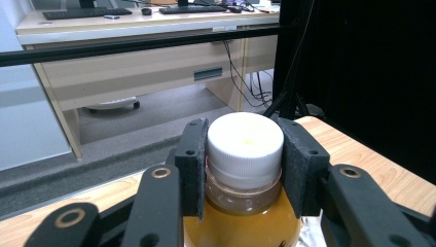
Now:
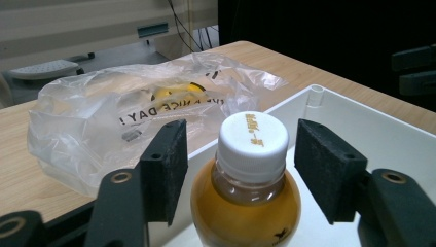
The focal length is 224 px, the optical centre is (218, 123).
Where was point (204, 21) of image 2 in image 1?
[256, 65]
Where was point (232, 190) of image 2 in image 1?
moved
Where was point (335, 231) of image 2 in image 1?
out of view
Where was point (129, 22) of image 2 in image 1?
[187, 66]
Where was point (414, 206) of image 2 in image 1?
on the gripper
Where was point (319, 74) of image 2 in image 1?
[407, 179]
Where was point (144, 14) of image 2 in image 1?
[202, 60]
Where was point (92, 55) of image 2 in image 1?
hidden
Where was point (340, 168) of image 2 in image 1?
on the gripper
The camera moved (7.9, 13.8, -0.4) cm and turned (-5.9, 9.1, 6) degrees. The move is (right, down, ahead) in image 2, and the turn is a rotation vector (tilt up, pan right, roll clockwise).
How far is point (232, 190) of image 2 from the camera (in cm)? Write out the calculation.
In image 1: it moved, so can't triangulate
Depth ≈ 8.1 cm
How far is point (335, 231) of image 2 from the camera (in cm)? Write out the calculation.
In image 1: out of view, so can't triangulate
Depth ≈ 23.1 cm
